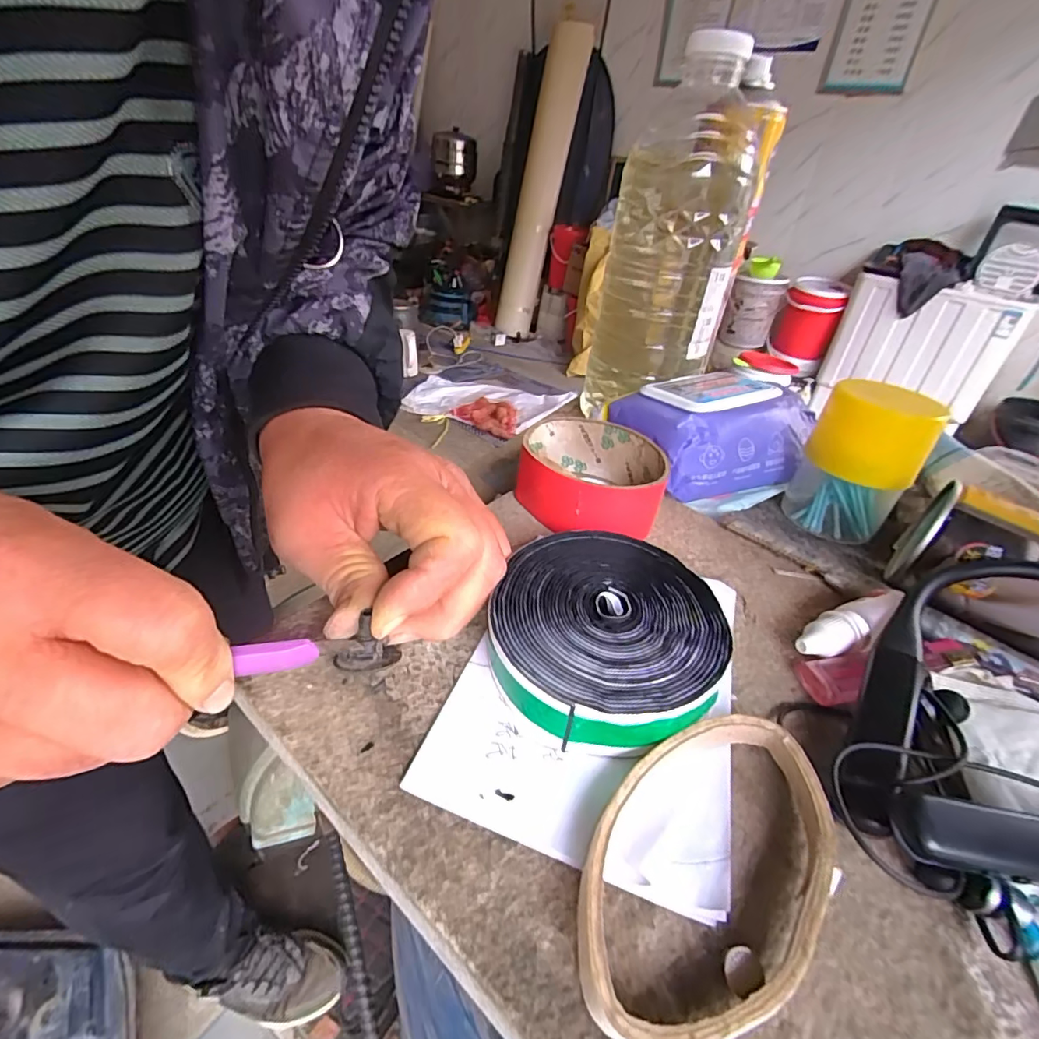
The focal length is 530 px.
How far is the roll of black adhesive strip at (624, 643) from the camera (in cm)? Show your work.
Edges: (487, 643), (733, 643)
Physical span ≈ 10.1 cm
Span in pixels = 733 - 487 = 246 px
Distance from the camera = focal length × physical span / span in pixels = 530 × 10.1 / 246 = 21.8 cm
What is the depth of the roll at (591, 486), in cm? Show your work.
Edges: (516, 478), (669, 478)
Physical span ≈ 8.8 cm
Span in pixels = 669 - 516 = 153 px
Distance from the camera = focal length × physical span / span in pixels = 530 × 8.8 / 153 = 30.5 cm
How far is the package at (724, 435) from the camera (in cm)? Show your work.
Edges: (607, 419), (815, 419)
Physical span ≈ 14.7 cm
Span in pixels = 815 - 607 = 208 px
Distance from the camera = focal length × physical span / span in pixels = 530 × 14.7 / 208 = 37.5 cm
